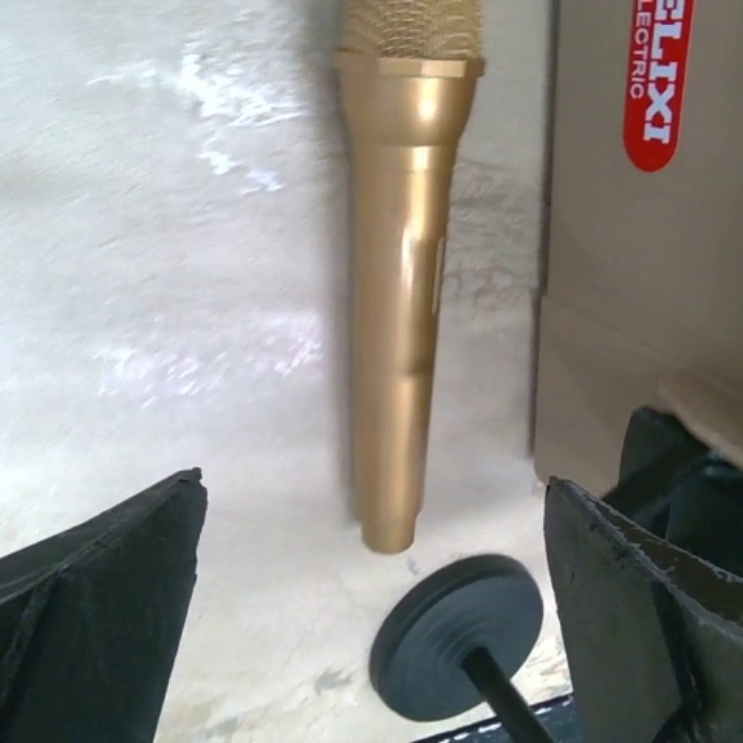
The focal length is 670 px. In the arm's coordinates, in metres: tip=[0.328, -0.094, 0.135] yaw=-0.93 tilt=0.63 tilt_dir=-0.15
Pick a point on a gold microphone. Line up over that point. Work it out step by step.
Gold microphone: pixel (412, 39)
Where the gripper would land: (234, 324)
Gap right in the picture ≈ 0.049 m
Gap up in the picture ≈ 0.094 m
Picture right, in the arm's axes = (cos(yaw), sin(yaw)) = (cos(-0.93), sin(-0.93)) = (0.598, -0.802)
Picture up, in the arm's axes = (-sin(yaw), cos(yaw)) = (0.802, 0.598)
Move = gap right · picture right + gap up · picture up = 0.049 · (0.598, -0.802) + 0.094 · (0.802, 0.598) = (0.105, 0.017) m
Target = tip + move = (0.328, -0.094) + (0.105, 0.017) = (0.433, -0.077) m
Length of the move = √(0.105² + 0.017²) = 0.106 m
Lined up before moving (within 0.02 m)? 0.106 ≥ 0.02, so no
